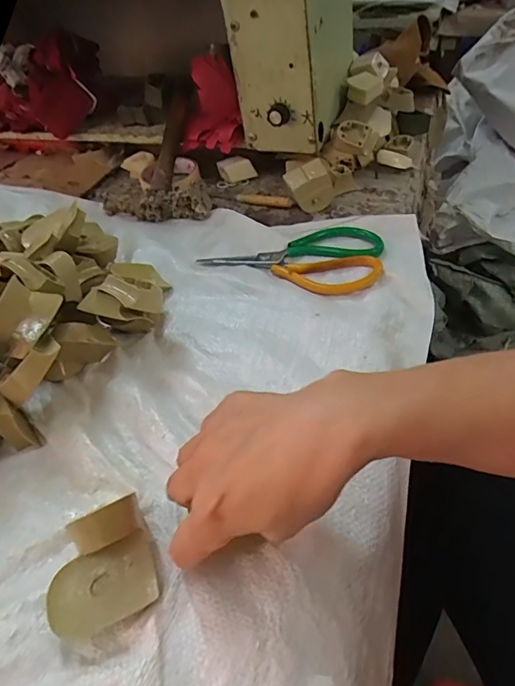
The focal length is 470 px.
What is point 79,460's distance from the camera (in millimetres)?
352

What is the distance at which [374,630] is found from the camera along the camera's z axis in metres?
0.28

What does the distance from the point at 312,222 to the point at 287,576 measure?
38.1 cm

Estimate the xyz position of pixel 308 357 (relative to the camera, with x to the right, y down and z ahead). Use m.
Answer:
(0.043, 0.011, 0.394)

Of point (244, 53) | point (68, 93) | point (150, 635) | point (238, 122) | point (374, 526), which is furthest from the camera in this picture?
point (68, 93)

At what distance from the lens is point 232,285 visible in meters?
0.47

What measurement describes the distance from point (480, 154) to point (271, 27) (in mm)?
625

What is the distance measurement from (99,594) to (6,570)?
0.249 feet

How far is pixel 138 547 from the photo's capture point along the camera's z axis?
29.2 cm

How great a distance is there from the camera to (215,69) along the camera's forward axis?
2.097ft

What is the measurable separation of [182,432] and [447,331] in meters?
0.71

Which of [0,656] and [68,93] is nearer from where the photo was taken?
[0,656]

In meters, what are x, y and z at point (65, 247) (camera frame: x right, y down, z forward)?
(-0.184, -0.093, 0.459)

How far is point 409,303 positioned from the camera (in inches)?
17.24

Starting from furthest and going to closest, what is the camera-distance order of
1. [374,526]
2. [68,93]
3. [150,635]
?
[68,93], [374,526], [150,635]

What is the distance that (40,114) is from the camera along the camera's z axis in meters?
0.71

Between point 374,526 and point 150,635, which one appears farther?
point 374,526

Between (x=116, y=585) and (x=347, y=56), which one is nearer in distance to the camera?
(x=116, y=585)

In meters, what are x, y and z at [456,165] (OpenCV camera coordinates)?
(0.464, -0.413, 1.036)

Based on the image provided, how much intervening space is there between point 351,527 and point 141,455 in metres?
0.16

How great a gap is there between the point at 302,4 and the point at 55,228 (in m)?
0.35

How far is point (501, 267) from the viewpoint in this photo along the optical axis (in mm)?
853

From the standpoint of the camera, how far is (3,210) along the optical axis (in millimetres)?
633
